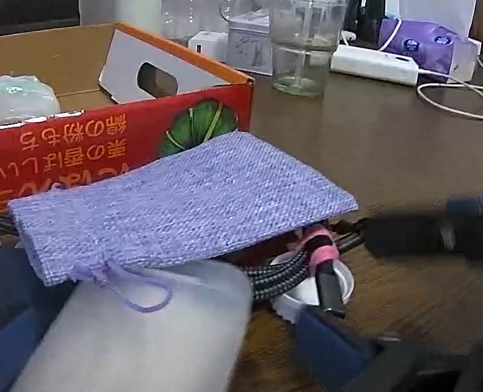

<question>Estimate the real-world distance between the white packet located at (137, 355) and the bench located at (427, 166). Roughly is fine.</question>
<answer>32 centimeters or so.</answer>
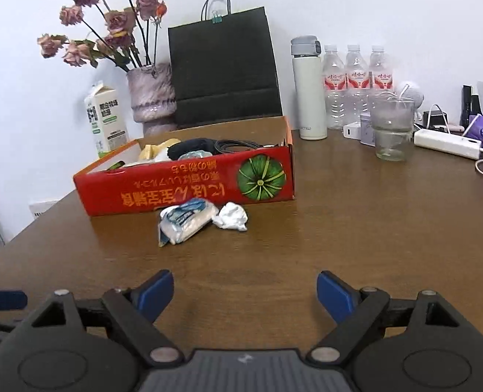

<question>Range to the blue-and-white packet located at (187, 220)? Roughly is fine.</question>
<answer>30 centimeters, roughly.</answer>
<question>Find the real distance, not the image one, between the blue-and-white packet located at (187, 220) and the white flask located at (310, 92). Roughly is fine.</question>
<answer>~41 centimeters</answer>
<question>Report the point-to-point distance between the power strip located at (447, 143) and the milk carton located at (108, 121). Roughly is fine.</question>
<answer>My estimate is 76 centimeters.</answer>
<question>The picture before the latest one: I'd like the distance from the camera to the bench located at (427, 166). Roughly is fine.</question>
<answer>Roughly 39 centimeters from the viewpoint.</answer>
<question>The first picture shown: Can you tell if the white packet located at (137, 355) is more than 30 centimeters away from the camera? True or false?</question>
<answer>false</answer>
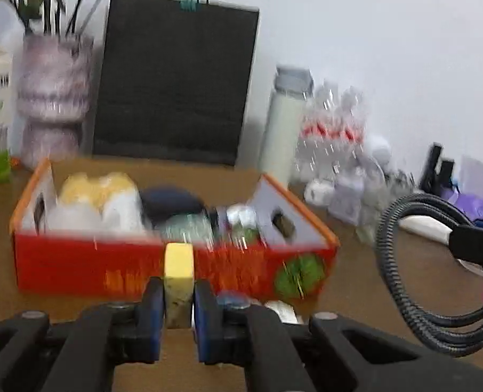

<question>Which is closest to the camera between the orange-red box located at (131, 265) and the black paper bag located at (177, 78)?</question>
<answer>Going with the orange-red box.</answer>
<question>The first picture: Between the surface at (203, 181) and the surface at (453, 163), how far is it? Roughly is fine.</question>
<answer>Looks like 28 centimeters.</answer>
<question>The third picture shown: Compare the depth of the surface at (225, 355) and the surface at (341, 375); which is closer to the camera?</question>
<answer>The surface at (341, 375), I think.</answer>
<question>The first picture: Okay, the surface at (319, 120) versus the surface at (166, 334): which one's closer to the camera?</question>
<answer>Looks like the surface at (166, 334).</answer>
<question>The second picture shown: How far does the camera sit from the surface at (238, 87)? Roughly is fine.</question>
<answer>Depth: 61 centimeters.</answer>
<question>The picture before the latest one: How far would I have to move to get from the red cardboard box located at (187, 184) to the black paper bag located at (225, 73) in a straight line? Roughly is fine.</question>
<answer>About 38 centimeters.</answer>
